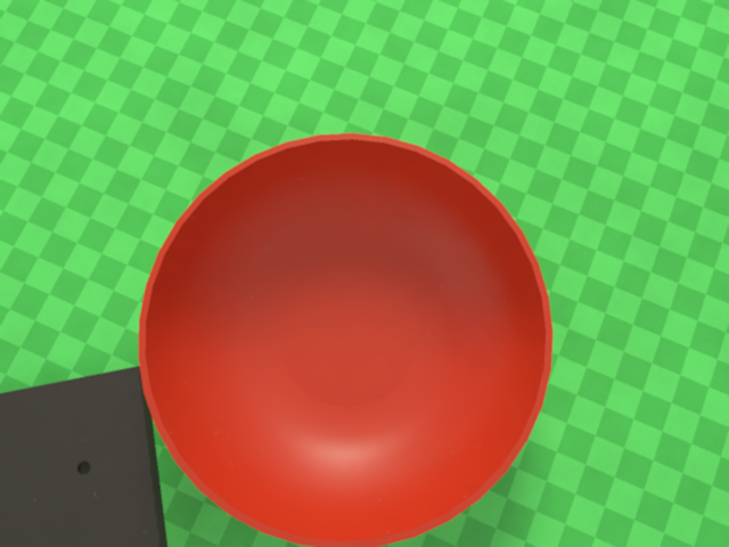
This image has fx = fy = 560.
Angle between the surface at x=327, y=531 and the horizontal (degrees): 78
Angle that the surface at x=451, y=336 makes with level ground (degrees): 31
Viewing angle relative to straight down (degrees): 11
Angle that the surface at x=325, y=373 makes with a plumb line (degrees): 90
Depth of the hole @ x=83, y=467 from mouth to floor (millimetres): 3
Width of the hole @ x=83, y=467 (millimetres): 6
